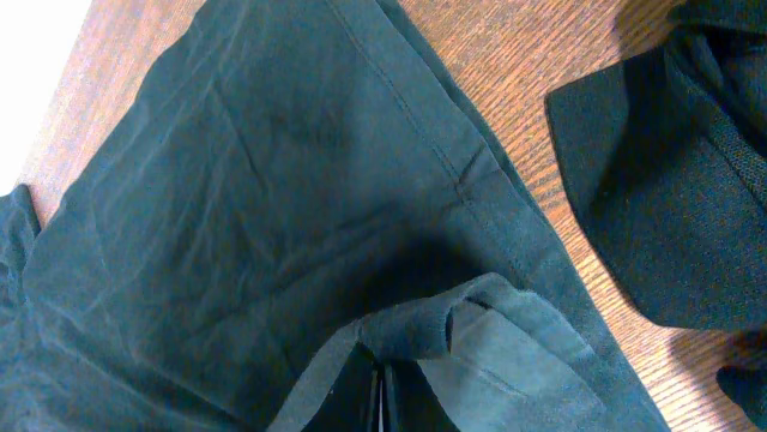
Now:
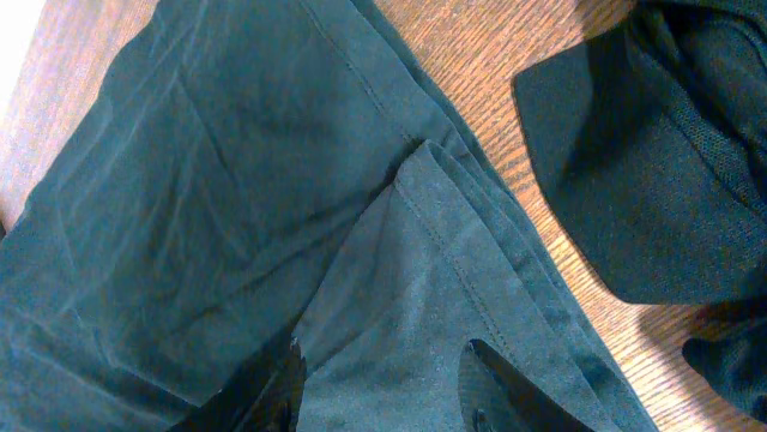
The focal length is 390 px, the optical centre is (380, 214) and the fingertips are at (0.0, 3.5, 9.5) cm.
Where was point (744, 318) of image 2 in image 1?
out of view
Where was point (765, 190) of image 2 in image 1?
out of view
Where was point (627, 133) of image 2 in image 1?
[665, 155]
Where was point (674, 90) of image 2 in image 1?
[716, 115]
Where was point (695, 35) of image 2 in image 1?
[740, 60]
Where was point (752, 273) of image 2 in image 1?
out of view
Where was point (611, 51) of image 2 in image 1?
[649, 72]
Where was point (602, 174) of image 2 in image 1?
[636, 195]
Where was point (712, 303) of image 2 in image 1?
[749, 330]
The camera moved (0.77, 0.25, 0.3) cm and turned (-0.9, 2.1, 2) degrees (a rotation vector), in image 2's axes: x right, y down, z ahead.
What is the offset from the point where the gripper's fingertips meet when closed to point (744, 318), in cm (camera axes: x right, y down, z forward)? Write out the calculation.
Match in image 1: out of view, so can't triangulate
Depth ≈ 13.7 cm
Right of the camera ≈ 13.0 cm
Down from the camera ≈ 3.7 cm
From the fingertips = (right, down, depth) - fingertips = (13.0, 3.7, 13.7) - (0.0, 3.5, 9.5) = (13.0, 0.2, 4.2) cm
Between the fingers? no
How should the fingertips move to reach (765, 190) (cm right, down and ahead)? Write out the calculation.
Match in image 1: out of view, so can't triangulate
Depth ≈ 11.4 cm
Right of the camera = (x - centre x) * depth / focal length = (765 - 380) * 11.4 / 390 = 11.3 cm
Down from the camera = (y - centre y) * depth / focal length = (190 - 214) * 11.4 / 390 = -0.7 cm
From the fingertips = (right, down, depth) - fingertips = (11.3, -0.7, 11.4) - (0.0, 3.5, 9.5) = (11.3, -4.2, 1.9) cm
Between the fingers? no
